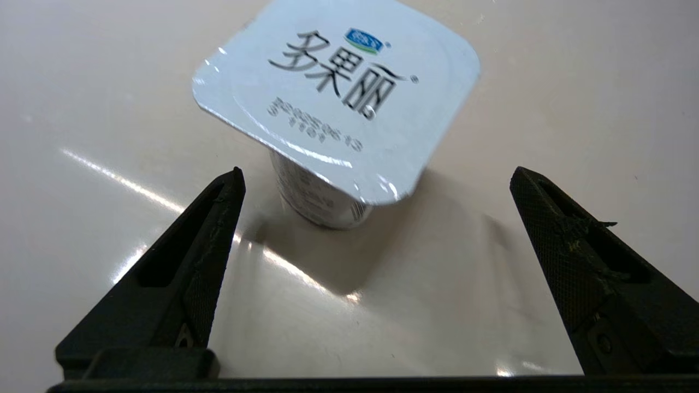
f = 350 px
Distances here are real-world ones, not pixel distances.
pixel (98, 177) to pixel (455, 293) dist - 6.1 inches.
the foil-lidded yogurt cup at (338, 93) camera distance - 3.9 inches.
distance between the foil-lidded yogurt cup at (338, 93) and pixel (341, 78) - 0.2 inches.
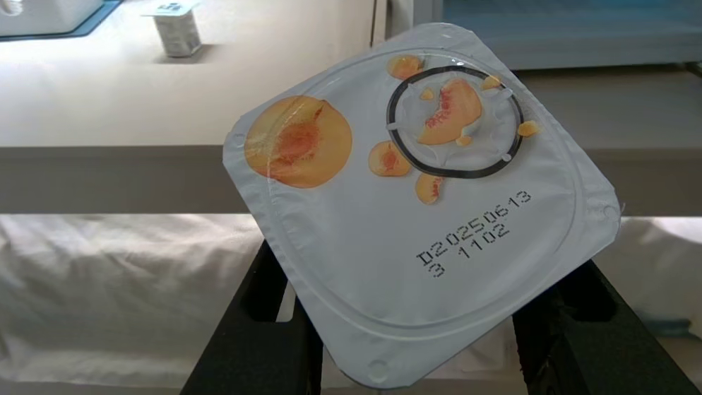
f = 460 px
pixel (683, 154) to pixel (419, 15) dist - 11.9 inches.
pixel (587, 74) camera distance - 21.4 inches.
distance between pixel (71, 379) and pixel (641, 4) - 42.8 inches.
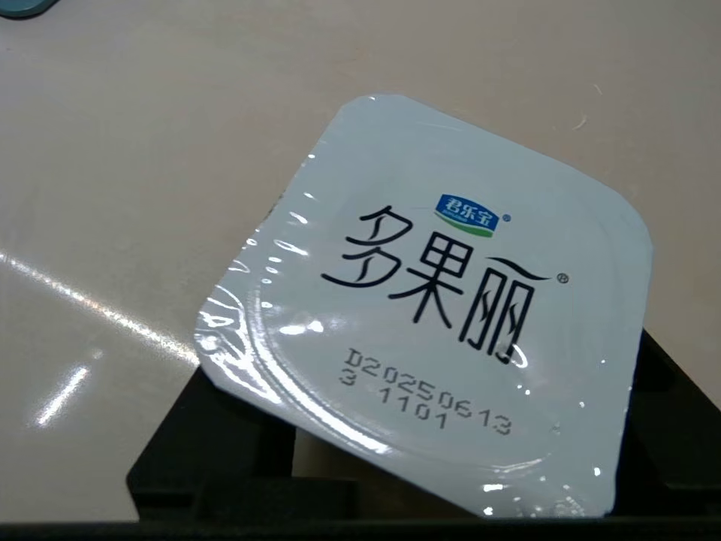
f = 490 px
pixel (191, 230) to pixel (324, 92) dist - 3.0 inches.
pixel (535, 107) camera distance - 7.5 inches.
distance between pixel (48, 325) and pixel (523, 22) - 8.7 inches.
